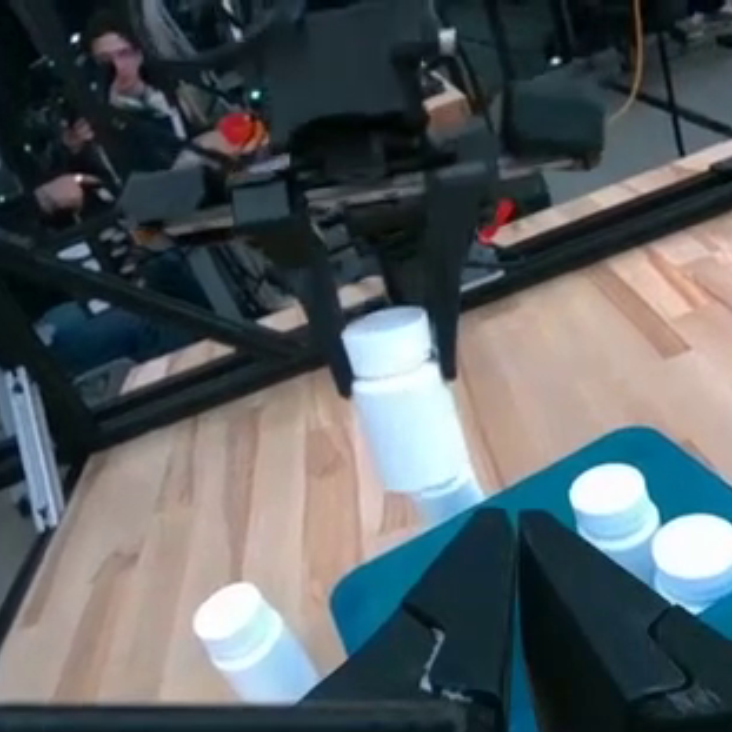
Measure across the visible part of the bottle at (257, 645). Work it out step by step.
Actual size ≈ 3.6 cm
Edges: (224, 672), (283, 625)
Size in pixels = √((283 − 224)² + (672 − 625)²) = 75 px
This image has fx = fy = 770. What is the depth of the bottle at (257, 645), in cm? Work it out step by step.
Depth = focal length × actual size / size in pixels = 770 × 3.6 / 75 = 37.0 cm
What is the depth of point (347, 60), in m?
0.24
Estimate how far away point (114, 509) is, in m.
0.65
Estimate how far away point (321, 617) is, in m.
0.46
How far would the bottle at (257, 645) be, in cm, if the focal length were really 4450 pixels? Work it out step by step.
Depth = focal length × actual size / size in pixels = 4450 × 3.6 / 75 = 213.6 cm
